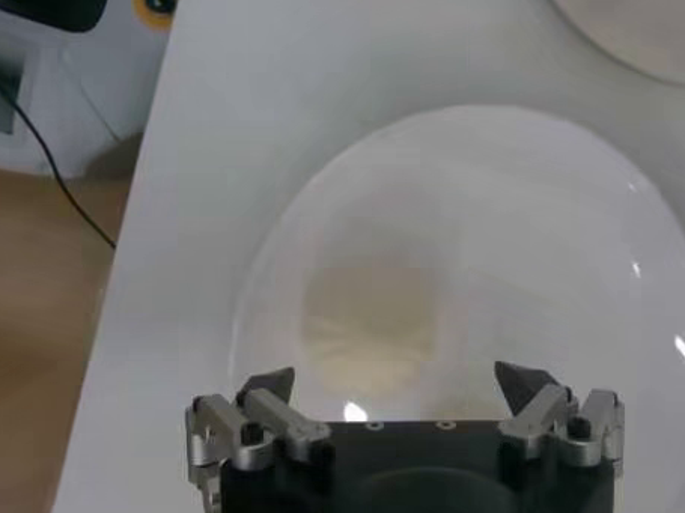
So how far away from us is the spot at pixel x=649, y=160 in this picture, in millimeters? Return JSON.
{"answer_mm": 335}
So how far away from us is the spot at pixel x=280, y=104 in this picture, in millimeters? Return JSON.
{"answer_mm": 302}
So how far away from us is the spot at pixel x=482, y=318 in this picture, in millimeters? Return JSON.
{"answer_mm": 318}
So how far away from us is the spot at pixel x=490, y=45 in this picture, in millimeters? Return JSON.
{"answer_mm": 318}
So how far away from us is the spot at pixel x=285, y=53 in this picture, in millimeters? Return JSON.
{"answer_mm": 301}
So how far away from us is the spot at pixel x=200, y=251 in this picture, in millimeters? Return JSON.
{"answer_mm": 298}
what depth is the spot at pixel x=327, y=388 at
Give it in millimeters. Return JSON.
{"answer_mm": 302}
